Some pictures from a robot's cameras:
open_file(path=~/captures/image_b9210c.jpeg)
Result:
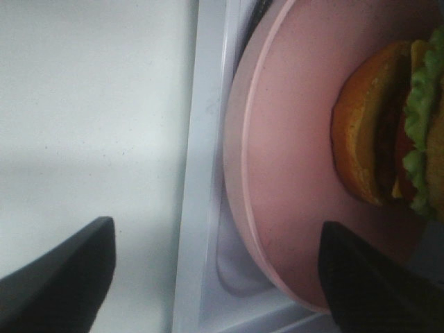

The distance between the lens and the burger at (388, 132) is 18.8 cm.
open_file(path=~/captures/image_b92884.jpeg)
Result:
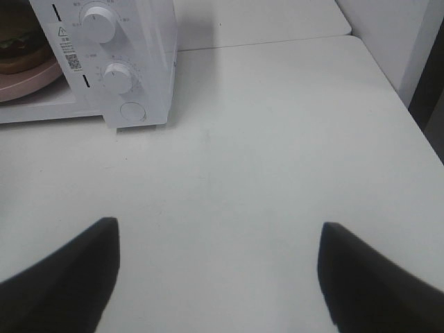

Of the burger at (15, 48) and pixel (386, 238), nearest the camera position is pixel (386, 238).
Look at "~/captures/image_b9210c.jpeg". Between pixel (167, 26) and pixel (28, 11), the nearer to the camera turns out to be pixel (28, 11).
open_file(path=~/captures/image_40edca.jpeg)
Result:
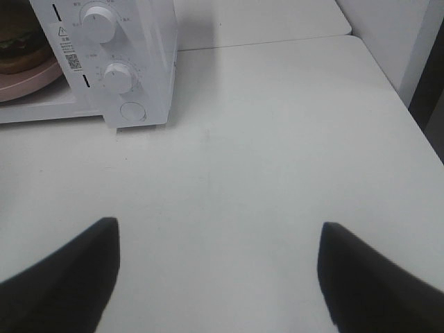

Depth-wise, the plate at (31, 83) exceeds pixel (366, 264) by 43.0 cm.
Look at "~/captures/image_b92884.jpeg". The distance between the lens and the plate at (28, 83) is 51.8 cm.
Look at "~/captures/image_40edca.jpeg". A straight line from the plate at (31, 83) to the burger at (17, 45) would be 6.7 cm long.
